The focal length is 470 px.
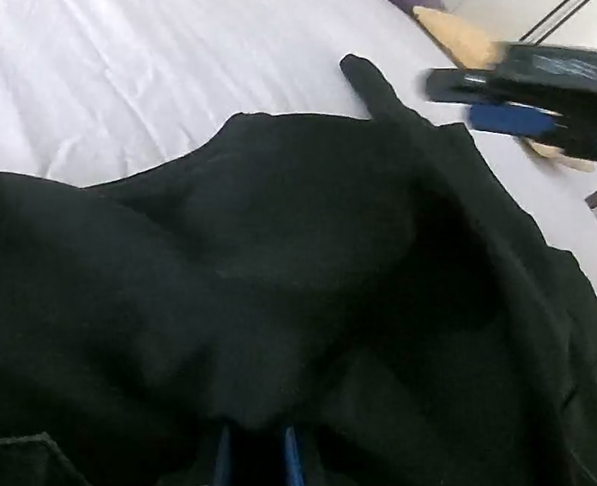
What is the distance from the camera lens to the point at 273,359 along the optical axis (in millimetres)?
119

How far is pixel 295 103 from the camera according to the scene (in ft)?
0.96

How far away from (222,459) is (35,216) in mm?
90

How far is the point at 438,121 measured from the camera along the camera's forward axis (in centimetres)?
49.0

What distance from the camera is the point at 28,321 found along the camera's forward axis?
105mm

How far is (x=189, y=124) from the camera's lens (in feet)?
0.69

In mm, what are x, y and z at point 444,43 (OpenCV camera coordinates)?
(303, -422, 852)

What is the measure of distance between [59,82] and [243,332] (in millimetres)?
144

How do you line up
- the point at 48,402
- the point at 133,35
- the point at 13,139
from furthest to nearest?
the point at 133,35 > the point at 13,139 > the point at 48,402

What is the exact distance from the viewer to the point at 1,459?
0.08 meters

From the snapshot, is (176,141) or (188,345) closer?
(188,345)

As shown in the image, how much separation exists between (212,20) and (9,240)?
236 millimetres

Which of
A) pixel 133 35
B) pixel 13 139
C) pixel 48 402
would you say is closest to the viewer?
pixel 48 402

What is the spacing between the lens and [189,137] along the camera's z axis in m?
0.20

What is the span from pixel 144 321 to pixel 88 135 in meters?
0.09

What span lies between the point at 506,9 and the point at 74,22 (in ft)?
7.24

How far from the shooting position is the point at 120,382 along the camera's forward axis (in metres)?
0.11

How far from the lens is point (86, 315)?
114mm

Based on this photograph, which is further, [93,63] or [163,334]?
[93,63]

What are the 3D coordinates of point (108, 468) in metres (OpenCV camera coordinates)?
(-0.049, 0.056, 0.099)

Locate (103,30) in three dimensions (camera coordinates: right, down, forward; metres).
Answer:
(-0.101, -0.120, 0.214)

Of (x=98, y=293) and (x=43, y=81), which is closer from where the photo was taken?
(x=98, y=293)

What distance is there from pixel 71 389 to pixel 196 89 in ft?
0.58
